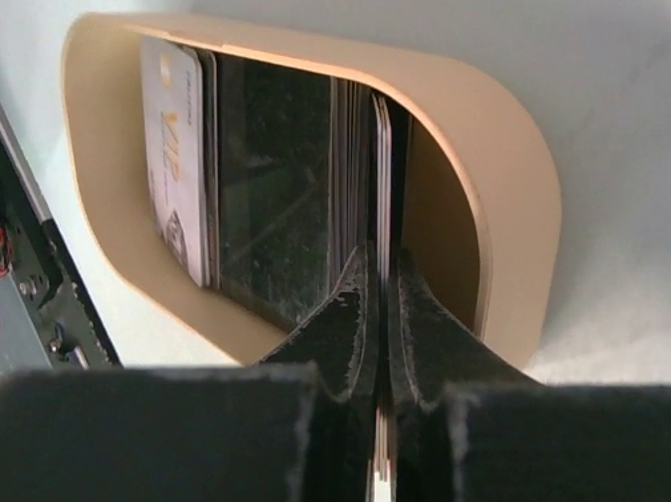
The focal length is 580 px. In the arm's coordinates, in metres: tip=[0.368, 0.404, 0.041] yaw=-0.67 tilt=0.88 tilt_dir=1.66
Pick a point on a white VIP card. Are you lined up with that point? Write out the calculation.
White VIP card: pixel (172, 76)
Going straight down, the gripper lands at: (418, 241)
Error right in the image ≈ -0.095 m
Error up in the image ≈ 0.039 m
Image right, in the arm's axes = (cos(yaw), sin(yaw)) = (cos(-0.67), sin(-0.67)) = (0.784, -0.621)
Image up, in the arm's axes = (-sin(yaw), cos(yaw)) = (0.621, 0.784)
Move = error right · image right + error up · image up = -0.095 · (0.784, -0.621) + 0.039 · (0.621, 0.784) = (-0.050, 0.090) m
Target = tip + move = (0.368, 0.404) + (-0.050, 0.090) = (0.318, 0.494) m
Distance to move = √((-0.050)² + 0.090²) = 0.103 m
Lined up (within 0.02 m)? 0.103 ≥ 0.02, so no
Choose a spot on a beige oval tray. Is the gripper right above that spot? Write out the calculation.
Beige oval tray: pixel (485, 195)
Going straight down, the gripper lands at: (418, 241)
Error right in the image ≈ 0.037 m
Error up in the image ≈ 0.027 m
Image right, in the arm's axes = (cos(yaw), sin(yaw)) = (cos(-0.67), sin(-0.67)) = (0.784, -0.621)
Image up, in the arm's axes = (-sin(yaw), cos(yaw)) = (0.621, 0.784)
Move = error right · image right + error up · image up = 0.037 · (0.784, -0.621) + 0.027 · (0.621, 0.784) = (0.046, -0.002) m
Target = tip + move = (0.368, 0.404) + (0.046, -0.002) = (0.414, 0.402) m
Distance to move = √(0.046² + (-0.002)²) = 0.046 m
Lined up (within 0.02 m)? 0.046 ≥ 0.02, so no
